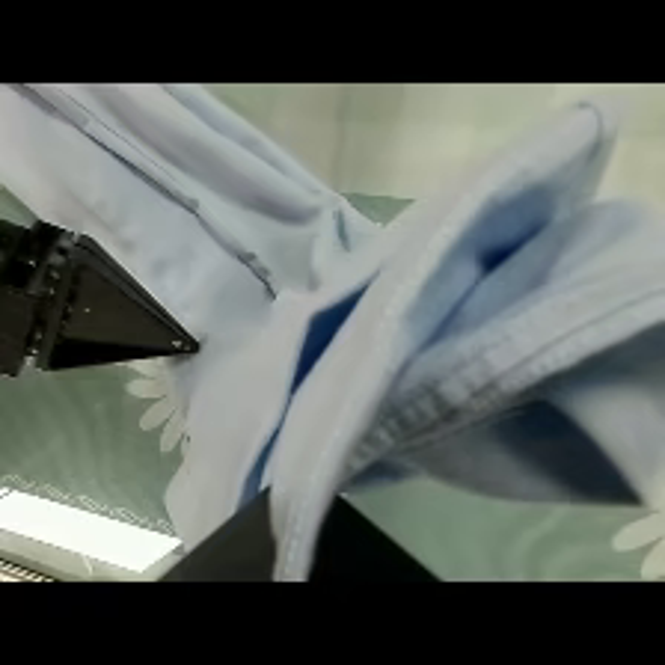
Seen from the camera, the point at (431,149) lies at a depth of 386 millimeters.
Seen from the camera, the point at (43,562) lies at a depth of 553 millimeters.
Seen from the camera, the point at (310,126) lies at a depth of 410 millimeters.
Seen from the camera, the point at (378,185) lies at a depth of 401 millimeters.
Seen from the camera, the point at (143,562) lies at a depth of 515 millimeters.
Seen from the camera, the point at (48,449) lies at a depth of 532 millimeters.
